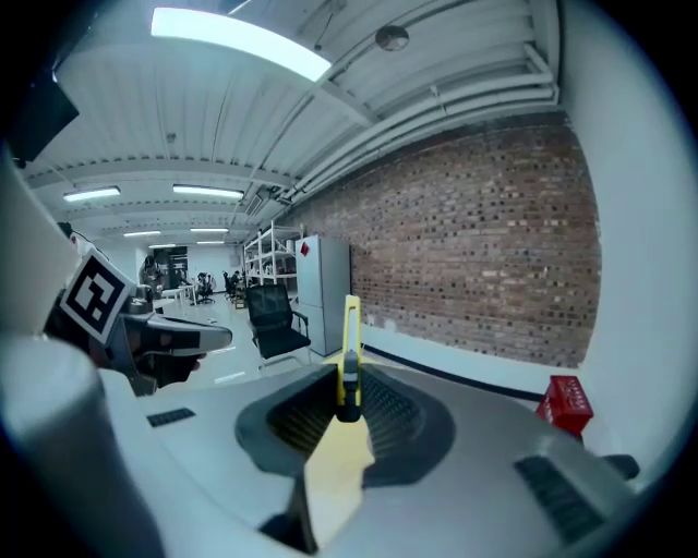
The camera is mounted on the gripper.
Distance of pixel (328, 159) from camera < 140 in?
Yes.
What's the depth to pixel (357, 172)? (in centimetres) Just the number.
200.3
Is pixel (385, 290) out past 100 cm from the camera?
Yes.
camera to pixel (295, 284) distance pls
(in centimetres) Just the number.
343.0
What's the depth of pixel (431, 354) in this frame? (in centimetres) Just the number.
156.0
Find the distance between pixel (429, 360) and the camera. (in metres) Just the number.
1.579
